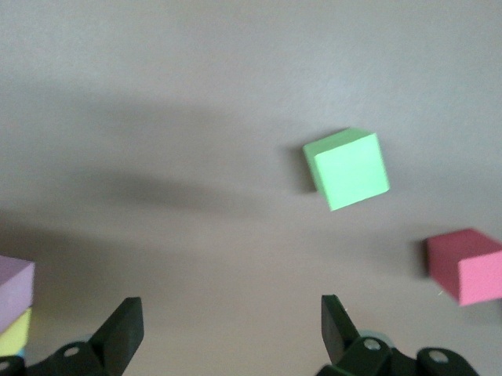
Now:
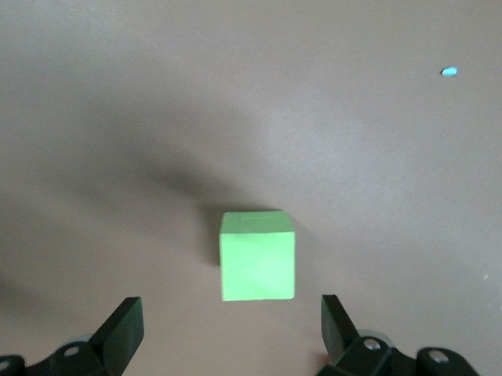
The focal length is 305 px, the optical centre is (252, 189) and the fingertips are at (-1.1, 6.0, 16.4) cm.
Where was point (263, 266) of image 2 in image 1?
[357, 170]
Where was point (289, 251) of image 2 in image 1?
[375, 150]
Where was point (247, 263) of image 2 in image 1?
[343, 172]
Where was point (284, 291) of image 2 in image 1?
[380, 186]
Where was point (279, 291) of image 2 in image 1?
[376, 187]
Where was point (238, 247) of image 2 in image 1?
[332, 161]
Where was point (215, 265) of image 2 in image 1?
[312, 192]
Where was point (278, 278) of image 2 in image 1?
[371, 176]
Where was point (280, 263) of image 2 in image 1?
[370, 162]
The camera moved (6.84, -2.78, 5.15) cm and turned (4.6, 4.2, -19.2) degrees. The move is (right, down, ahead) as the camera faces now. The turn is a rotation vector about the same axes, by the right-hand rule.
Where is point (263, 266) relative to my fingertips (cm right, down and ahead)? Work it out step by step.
Same point in image 1: (357, 170)
Lens distortion: small
Without the rotation = (357, 170) rotated by (-4.6, -4.2, 19.2) degrees = (330, 225)
Parallax in x = 330 - 263 = 67 px
Pixels from centre = 330 - 252 = 78 px
Depth = (focal length * move right - pixels from centre * move ahead) / parallax = (305 * 6.84 - 78 * 5.15) / 67 = (2086.2 - 401.7) / 67 = 1684.5 / 67 = 25.1 cm
Right of the camera = (x - centre x) * depth / focal length = (263 - 252) * 25.1 / 305 = 0.9 cm
Down from the camera = (y - centre y) * depth / focal length = (266 - 189) * 25.1 / 305 = 6.3 cm
From the fingertips = (right, down, depth) - fingertips = (0.9, 6.3, 25.1) - (-1.1, 6.0, 16.4) = (2.0, 0.3, 8.7) cm
Is that point where the fingertips would close? no
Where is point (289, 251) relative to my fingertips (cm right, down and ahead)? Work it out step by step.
Same point in image 1: (375, 150)
Lens distortion: small
Without the rotation = (375, 150) rotated by (-4.6, -4.2, 19.2) degrees = (352, 213)
Parallax in x = 352 - 289 = 63 px
Pixels from centre = 352 - 252 = 100 px
Depth = (focal length * move right - pixels from centre * move ahead) / parallax = (305 * 6.84 - 100 * 5.15) / 63 = (2086.2 - 515) / 63 = 1571.2 / 63 = 24.9 cm
Right of the camera = (x - centre x) * depth / focal length = (289 - 252) * 24.9 / 305 = 3.0 cm
Down from the camera = (y - centre y) * depth / focal length = (251 - 189) * 24.9 / 305 = 5.1 cm
From the fingertips = (right, down, depth) - fingertips = (3.0, 5.1, 24.9) - (-1.1, 6.0, 16.4) = (4.1, -0.9, 8.5) cm
Is that point where the fingertips would close? no
